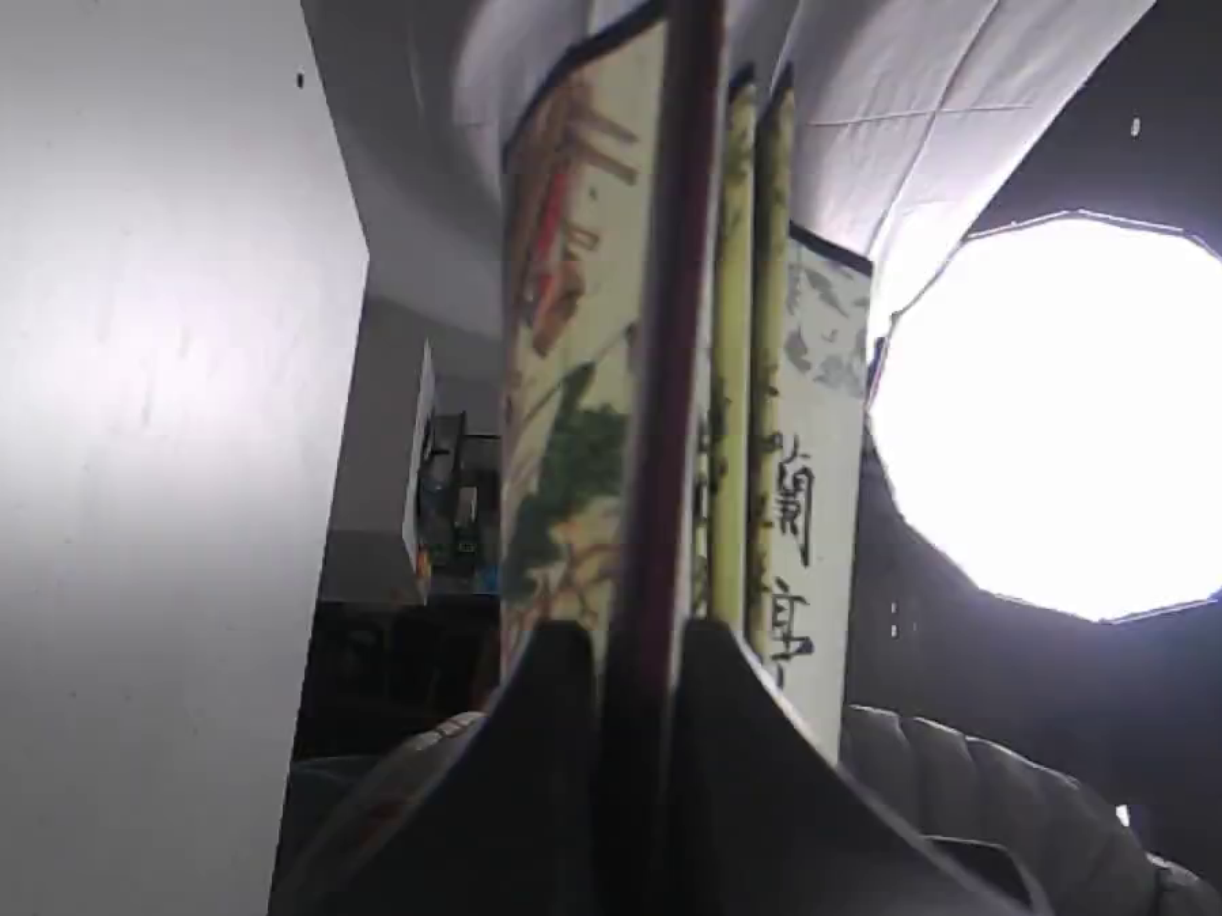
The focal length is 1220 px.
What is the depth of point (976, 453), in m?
2.921
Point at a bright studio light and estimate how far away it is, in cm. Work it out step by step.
Pixel: (1089, 415)
Endpoints: (1052, 609), (1145, 223)
Span in pixels = sqrt((1145 - 1052)**2 + (609 - 223)**2) = 397 px
True span ~ 93.6 cm
Depth = focal length * true span / span in pixels = 1220 * 93.6 / 397 = 287.6 cm
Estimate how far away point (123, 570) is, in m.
0.339
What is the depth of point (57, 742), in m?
0.303
